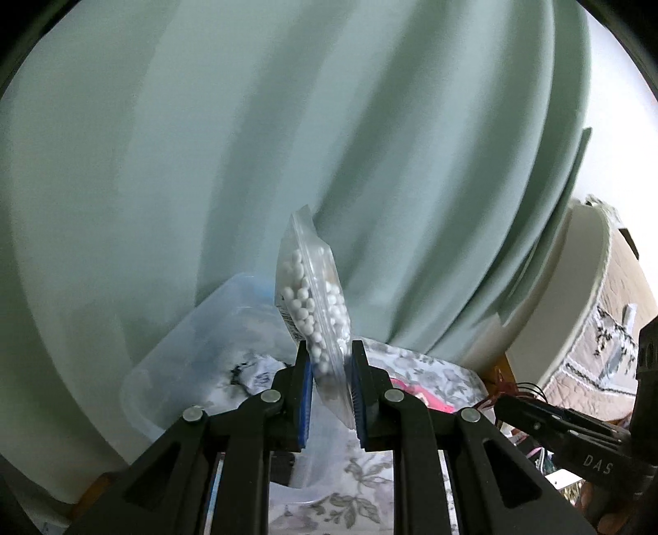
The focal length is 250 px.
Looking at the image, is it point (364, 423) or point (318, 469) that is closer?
point (364, 423)

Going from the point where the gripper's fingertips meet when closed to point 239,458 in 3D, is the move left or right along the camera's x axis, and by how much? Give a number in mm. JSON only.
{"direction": "left", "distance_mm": 23}

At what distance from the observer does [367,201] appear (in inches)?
16.78

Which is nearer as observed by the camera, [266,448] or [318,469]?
[266,448]

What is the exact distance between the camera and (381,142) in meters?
0.374

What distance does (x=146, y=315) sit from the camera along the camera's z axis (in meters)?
0.258

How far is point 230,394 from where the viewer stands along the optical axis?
31.3 centimetres

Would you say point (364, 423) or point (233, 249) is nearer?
point (364, 423)

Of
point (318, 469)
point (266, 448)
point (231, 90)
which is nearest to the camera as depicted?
point (266, 448)

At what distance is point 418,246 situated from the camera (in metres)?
0.491

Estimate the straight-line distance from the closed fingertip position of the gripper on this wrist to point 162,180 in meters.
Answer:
0.229

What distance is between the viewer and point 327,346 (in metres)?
0.108

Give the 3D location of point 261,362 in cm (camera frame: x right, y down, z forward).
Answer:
(-10.0, 12.1, 36.0)

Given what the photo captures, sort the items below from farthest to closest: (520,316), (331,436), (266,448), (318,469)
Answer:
(520,316)
(331,436)
(318,469)
(266,448)

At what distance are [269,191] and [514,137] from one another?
1.525 feet

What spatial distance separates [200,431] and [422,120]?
46.2 centimetres

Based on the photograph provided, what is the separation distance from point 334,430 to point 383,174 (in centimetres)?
43.5

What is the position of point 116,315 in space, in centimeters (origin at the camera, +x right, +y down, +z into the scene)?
(-23.3, 3.7, 20.4)

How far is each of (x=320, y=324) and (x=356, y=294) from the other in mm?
426

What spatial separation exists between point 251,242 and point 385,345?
0.389 metres

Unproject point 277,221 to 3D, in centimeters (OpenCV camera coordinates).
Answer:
(-8.8, -10.6, 42.8)

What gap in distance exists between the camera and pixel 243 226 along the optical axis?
0.411 meters

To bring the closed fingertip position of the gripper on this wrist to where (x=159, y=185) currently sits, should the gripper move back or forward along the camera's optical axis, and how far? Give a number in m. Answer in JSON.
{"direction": "forward", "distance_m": 0.071}

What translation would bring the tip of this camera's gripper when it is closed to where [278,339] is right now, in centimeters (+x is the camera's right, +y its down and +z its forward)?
(-10.4, 8.6, 38.5)

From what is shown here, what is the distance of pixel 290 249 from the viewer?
10.4cm

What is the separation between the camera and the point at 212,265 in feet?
1.425

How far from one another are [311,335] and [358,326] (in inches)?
19.32
